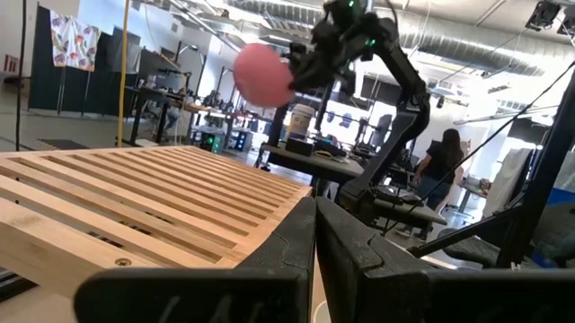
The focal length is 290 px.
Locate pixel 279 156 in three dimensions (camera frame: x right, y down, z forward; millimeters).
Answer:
(-39, -31, 1159)

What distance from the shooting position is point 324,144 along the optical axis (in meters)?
1.41

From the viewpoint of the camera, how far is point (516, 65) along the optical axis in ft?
11.87

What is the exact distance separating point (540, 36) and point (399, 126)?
4045 millimetres

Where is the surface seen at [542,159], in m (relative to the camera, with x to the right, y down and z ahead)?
(0.542, -0.011, 0.618)

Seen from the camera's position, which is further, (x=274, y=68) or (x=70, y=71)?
(x=70, y=71)

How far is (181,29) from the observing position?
448.7 cm

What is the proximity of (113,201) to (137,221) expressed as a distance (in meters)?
0.04

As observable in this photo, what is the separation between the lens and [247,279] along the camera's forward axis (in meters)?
0.03

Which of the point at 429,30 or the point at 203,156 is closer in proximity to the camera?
the point at 203,156

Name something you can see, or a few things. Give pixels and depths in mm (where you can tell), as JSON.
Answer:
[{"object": "person", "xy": [441, 161]}, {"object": "shelf", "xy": [135, 202], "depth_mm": 234}, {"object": "pink bowl", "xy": [263, 74]}]

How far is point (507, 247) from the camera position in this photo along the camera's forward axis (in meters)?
0.68

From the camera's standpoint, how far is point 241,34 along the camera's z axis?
461.8 cm

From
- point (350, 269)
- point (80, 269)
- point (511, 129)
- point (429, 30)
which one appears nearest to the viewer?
point (350, 269)

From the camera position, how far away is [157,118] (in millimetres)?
3835

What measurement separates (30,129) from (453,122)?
5.77m

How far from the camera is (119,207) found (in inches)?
8.53

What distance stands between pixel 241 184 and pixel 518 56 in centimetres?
446.6
